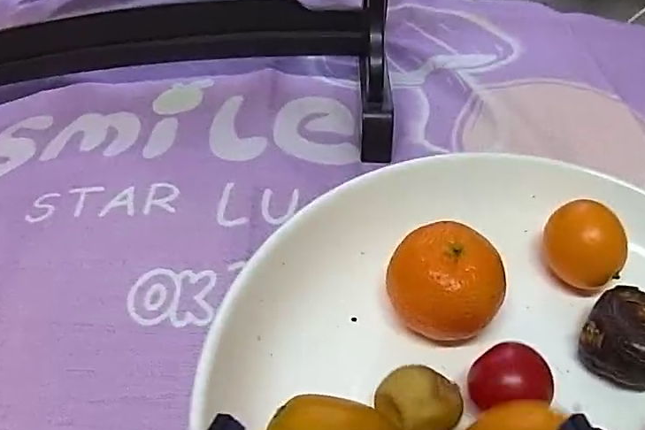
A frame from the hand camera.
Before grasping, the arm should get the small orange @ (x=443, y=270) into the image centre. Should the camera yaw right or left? Right
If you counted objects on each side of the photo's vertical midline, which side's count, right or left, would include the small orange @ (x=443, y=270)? Right
